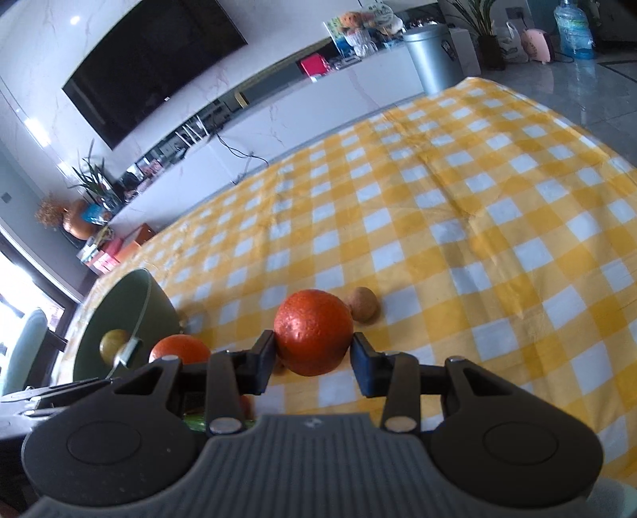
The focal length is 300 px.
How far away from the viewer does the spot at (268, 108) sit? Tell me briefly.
1.49 m.
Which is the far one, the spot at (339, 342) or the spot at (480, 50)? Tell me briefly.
Probably the spot at (480, 50).
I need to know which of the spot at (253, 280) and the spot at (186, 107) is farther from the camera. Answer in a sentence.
The more distant is the spot at (186, 107).
